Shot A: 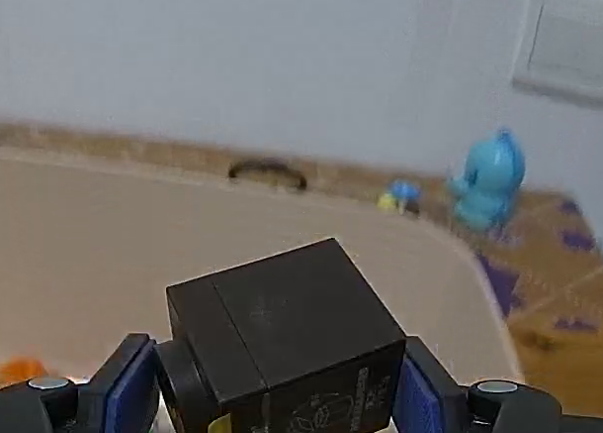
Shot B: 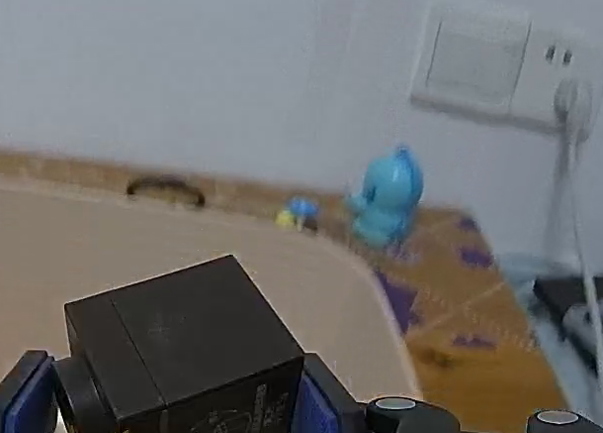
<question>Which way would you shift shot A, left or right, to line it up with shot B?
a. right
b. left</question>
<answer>b.</answer>
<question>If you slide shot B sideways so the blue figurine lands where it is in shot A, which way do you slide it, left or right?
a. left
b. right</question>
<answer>b.</answer>
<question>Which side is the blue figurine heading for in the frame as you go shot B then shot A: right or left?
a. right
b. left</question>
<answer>a.</answer>
